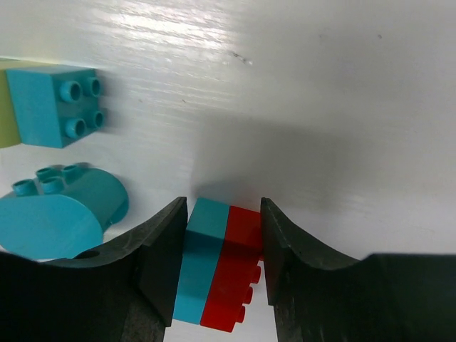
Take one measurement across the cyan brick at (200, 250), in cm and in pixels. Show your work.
Real size ~ 6.7 cm
Opposite edges: (183, 321), (213, 201)
Apparent size = sqrt((213 - 183)**2 + (321 - 201)**2) = 124 px
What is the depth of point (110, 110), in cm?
14.3
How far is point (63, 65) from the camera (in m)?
0.133
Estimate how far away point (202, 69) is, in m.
0.131
